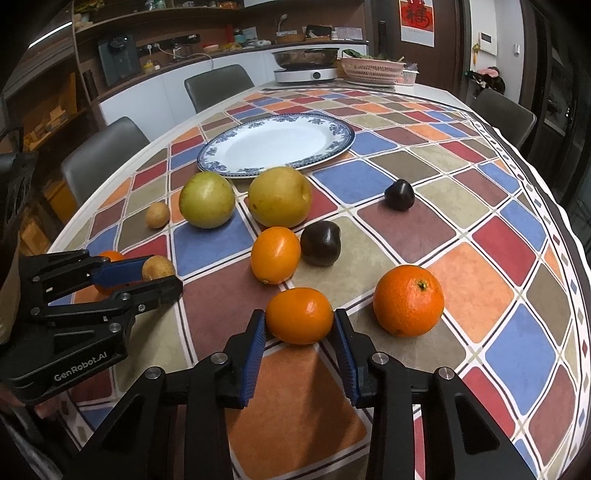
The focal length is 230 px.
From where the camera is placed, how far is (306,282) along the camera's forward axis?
14.8 cm

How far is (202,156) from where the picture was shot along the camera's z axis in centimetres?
27.5

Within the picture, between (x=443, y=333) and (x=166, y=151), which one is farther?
(x=166, y=151)

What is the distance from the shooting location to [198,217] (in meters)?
0.166

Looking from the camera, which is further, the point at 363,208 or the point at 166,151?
the point at 166,151

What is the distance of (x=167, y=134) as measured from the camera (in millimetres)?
461

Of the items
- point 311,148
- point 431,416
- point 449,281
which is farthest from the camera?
point 311,148

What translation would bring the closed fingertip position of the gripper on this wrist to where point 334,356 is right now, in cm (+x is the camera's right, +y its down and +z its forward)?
(1.8, 1.9, -1.4)

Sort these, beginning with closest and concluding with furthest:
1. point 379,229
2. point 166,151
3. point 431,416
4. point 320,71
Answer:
1. point 431,416
2. point 379,229
3. point 166,151
4. point 320,71

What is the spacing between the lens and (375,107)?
15.83 inches

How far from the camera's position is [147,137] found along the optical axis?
815mm

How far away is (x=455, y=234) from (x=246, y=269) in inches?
6.81

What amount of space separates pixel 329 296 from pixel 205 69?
152.6 cm

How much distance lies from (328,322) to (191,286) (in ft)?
0.346

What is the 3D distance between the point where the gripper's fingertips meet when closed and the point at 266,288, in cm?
3.2

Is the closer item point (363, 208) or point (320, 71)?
point (363, 208)

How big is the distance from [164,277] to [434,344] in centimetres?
17.5

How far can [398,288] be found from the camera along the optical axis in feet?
0.347

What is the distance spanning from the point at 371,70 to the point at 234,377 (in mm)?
821

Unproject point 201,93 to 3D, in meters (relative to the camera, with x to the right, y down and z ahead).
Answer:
(-0.398, -0.656, 0.698)

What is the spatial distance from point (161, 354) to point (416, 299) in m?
0.157

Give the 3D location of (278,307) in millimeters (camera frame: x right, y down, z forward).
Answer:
(-10, 26, 111)

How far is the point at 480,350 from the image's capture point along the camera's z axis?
10.0 centimetres

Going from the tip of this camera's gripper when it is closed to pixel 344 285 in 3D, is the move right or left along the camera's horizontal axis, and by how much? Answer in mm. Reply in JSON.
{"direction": "right", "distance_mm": 28}

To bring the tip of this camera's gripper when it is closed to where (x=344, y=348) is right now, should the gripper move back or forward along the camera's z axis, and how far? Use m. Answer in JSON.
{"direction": "back", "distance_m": 0.043}

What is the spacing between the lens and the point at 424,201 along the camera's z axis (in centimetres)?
18.9

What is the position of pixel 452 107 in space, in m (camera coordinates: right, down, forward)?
(0.473, -0.452, 0.470)
